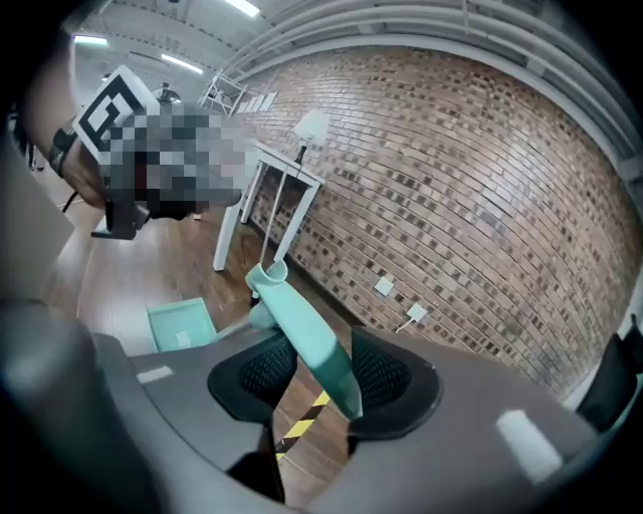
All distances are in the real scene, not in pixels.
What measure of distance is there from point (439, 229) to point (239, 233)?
161.2cm

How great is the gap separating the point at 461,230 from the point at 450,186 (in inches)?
10.06

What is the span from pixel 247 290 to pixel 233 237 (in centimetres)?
66.3

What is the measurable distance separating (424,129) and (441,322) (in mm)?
1198

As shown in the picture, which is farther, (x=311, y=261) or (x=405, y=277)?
(x=311, y=261)

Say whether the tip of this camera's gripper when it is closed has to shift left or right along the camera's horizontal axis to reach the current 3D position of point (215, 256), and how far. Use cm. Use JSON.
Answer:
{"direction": "left", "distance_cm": 64.6}

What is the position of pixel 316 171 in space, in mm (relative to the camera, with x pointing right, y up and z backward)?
(-52, 648, -1106)

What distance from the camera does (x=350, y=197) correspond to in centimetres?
98.3

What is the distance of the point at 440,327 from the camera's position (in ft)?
2.355

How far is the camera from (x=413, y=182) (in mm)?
770

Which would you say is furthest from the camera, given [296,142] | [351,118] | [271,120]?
[271,120]

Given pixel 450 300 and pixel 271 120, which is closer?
pixel 450 300

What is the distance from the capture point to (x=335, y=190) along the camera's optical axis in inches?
40.80

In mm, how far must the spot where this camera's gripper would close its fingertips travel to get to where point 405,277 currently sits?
878

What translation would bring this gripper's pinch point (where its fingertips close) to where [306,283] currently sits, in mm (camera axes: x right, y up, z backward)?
(-127, -190, -1087)

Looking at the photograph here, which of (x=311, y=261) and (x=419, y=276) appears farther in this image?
(x=311, y=261)

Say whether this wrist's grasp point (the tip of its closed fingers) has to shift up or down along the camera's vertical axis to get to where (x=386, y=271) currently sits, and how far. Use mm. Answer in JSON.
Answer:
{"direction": "down", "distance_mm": 59}

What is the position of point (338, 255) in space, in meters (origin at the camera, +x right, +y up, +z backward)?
(0.101, -0.015, -1.051)

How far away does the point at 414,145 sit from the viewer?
735 millimetres

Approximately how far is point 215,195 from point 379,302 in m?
0.987

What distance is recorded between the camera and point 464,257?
2.136 ft

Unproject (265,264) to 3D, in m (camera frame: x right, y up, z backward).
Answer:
(-0.461, -0.089, -1.159)

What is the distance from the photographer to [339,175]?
39.89 inches

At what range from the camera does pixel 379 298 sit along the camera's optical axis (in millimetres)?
913

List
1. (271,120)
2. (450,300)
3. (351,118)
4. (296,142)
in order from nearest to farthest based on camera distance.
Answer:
(450,300), (351,118), (296,142), (271,120)

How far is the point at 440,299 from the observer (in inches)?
28.52

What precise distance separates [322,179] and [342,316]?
100.0 centimetres
